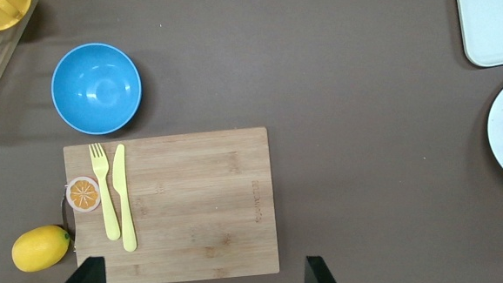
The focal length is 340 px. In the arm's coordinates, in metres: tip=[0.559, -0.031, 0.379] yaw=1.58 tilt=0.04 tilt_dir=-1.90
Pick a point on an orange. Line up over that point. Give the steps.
Orange: pixel (82, 191)
Going straight down, the gripper lands at: (229, 157)
Gap right in the picture ≈ -0.236 m
Gap up in the picture ≈ -0.050 m
Picture right, in the arm's axes = (cos(yaw), sin(yaw)) = (cos(1.58), sin(1.58)) = (-0.009, 1.000)
Picture up, in the arm's axes = (-sin(yaw), cos(yaw)) = (-1.000, -0.009)
Move = gap right · picture right + gap up · picture up = -0.236 · (-0.009, 1.000) + (-0.050) · (-1.000, -0.009) = (0.052, -0.236) m
New position = tip + move = (0.559, -0.031) + (0.052, -0.236) = (0.611, -0.267) m
Distance to move = √(0.052² + (-0.236)²) = 0.242 m
Lined up to begin with (within 0.02 m)? 0.242 ≥ 0.02, so no
